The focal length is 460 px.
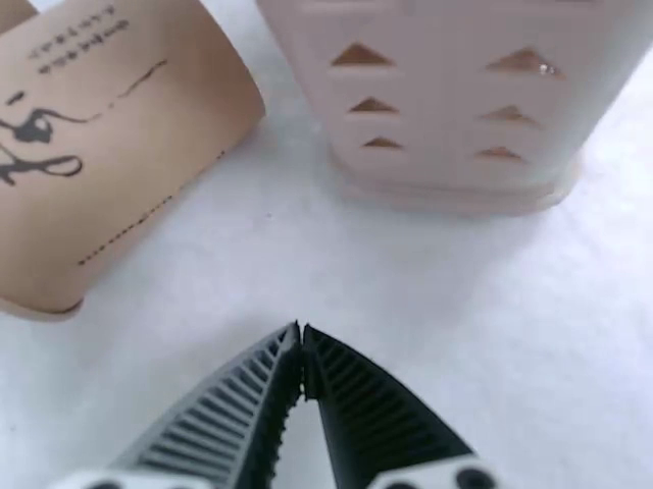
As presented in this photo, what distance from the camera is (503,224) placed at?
16.4 cm

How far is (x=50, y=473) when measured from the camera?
0.595 feet

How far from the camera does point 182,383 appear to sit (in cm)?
18.0

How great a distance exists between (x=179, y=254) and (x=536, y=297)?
5.32 inches

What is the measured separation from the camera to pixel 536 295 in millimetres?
159

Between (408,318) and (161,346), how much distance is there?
9.7cm

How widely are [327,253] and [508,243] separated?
0.065 m

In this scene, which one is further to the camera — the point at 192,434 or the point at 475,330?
the point at 475,330

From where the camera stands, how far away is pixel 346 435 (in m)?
0.096

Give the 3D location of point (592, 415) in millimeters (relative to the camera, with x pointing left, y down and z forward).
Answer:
(-87, 56, 147)

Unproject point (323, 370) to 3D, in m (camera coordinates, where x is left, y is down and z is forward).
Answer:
(-0.002, 0.033, 0.115)

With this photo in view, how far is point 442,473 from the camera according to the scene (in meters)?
0.077

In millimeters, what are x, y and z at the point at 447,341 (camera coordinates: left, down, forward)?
(-45, 36, 161)

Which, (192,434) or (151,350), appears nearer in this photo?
(192,434)

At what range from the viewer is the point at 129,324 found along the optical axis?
0.188 m

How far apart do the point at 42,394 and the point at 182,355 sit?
60mm

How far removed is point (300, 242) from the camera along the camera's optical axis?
0.182 meters

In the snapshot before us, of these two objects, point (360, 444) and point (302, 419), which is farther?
point (302, 419)

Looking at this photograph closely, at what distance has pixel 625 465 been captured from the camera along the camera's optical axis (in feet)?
0.469

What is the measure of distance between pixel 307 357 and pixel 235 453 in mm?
39

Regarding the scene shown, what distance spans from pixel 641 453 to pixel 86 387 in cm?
19.8
